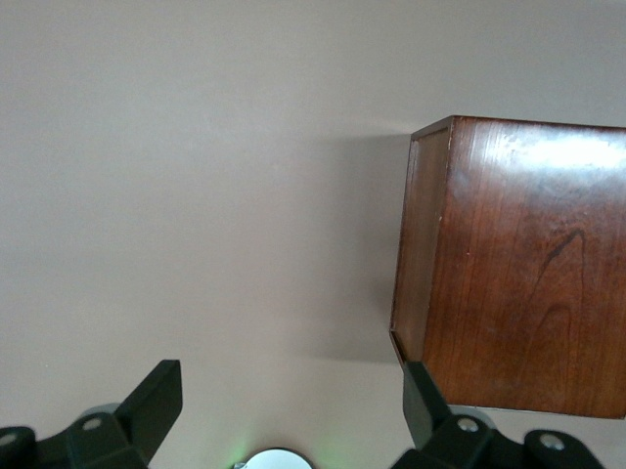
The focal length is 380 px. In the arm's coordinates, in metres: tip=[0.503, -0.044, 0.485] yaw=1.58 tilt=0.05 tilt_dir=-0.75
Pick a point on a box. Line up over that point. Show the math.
Box: at (528, 282)
Spot straight below the gripper: (320, 238)
Gap right in the picture ≈ 0.246 m
Gap up in the picture ≈ -0.027 m
Picture right, in the arm's axes = (cos(yaw), sin(yaw)) = (cos(1.58), sin(1.58)) = (-0.009, 1.000)
Picture up, in the arm's axes = (-sin(yaw), cos(yaw)) = (-1.000, -0.009)
Move = gap right × picture right + gap up × picture up = 0.246 × (-0.009, 1.000) + (-0.027) × (-1.000, -0.009) = (0.025, 0.246) m
Target = tip + move = (0.503, -0.044) + (0.025, 0.246) = (0.528, 0.202) m
Length of the move = √(0.025² + 0.246²) = 0.247 m
Already lined up (within 0.02 m)? 0.247 ≥ 0.02, so no
